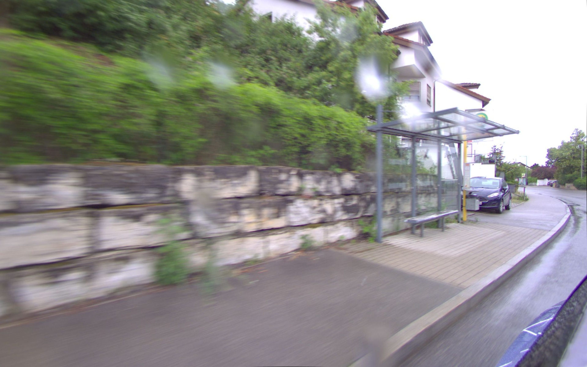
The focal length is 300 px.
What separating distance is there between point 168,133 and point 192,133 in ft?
2.20

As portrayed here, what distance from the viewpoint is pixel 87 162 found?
11.9 ft

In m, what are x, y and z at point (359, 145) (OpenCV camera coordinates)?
(1.72, -0.83, 7.45)

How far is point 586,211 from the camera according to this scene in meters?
15.7

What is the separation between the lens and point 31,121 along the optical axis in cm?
343

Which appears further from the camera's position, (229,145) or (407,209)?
(407,209)

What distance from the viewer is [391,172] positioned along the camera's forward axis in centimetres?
763

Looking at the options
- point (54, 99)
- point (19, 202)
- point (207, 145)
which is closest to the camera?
point (19, 202)

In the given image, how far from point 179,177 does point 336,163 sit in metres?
4.04

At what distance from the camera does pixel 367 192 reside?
6.78 metres

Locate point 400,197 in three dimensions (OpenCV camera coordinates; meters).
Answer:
(2.81, 0.42, 7.69)

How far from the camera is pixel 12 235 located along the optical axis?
9.46 ft

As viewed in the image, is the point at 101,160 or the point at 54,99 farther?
the point at 101,160

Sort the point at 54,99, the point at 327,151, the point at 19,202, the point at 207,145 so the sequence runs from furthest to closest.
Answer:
1. the point at 327,151
2. the point at 207,145
3. the point at 54,99
4. the point at 19,202

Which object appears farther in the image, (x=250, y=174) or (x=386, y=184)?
(x=386, y=184)

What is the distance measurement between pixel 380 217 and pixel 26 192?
609 centimetres

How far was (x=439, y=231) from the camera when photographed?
7.42 m

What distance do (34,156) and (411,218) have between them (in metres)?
6.37

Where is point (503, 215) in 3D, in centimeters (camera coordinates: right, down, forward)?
(795, 125, 1126)

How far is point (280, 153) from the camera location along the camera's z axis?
6.08 metres

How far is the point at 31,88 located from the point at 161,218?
1942 millimetres

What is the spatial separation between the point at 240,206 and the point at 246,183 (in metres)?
0.41

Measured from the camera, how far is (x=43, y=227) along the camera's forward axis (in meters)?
3.06
